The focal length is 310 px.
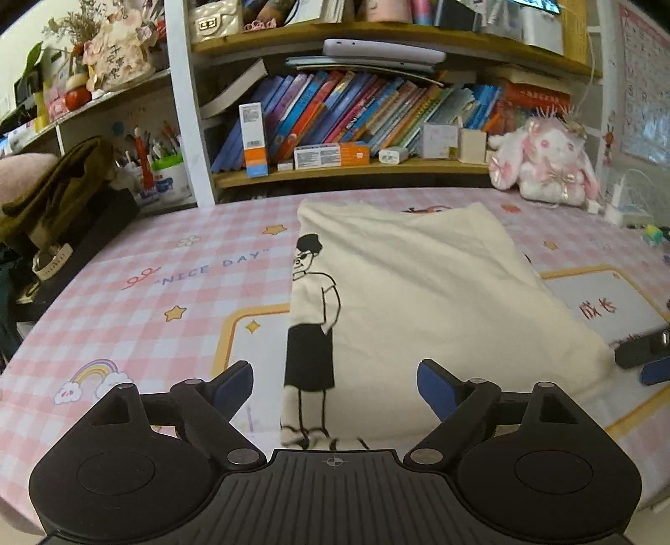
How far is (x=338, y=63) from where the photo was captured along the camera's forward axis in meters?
0.477

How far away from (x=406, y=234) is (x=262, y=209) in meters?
0.286

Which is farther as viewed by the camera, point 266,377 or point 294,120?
point 294,120

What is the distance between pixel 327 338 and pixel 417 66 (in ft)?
1.741

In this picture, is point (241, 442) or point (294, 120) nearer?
point (241, 442)

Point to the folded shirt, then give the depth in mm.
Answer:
(418, 302), 263 mm

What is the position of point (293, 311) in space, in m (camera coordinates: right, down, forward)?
(-0.038, 0.019, 0.277)

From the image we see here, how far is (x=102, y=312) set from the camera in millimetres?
311

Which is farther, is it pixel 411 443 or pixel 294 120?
pixel 294 120

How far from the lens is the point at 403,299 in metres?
0.269

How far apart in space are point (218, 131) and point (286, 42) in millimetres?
240

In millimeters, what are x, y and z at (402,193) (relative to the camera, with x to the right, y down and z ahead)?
(120, -173, 543)

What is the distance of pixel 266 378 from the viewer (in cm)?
22.8

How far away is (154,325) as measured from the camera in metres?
0.286

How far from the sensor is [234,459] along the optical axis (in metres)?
0.058

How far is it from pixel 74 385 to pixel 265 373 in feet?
0.672

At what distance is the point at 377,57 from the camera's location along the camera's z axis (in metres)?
0.457

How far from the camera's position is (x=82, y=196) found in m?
0.388
